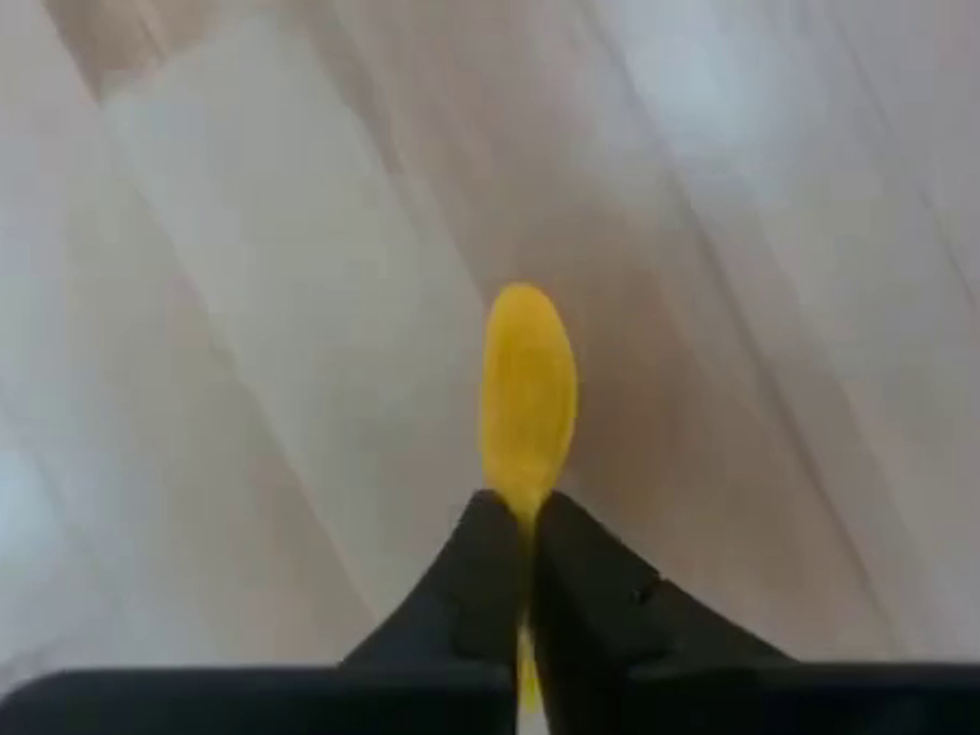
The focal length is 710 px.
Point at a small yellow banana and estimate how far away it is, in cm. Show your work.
Position in the image: (529, 403)
Edge pixels: (481, 415), (574, 423)
Span in the image = sqrt((574 - 481)^2 + (423 - 415)^2) = 93 px
True span: about 1.5 cm
Distance from the camera = focal length * true span / span in the image = 710 * 1.5 / 93 = 11.5 cm
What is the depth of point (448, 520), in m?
0.12
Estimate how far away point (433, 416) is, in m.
0.12
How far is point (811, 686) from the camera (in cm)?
3.5
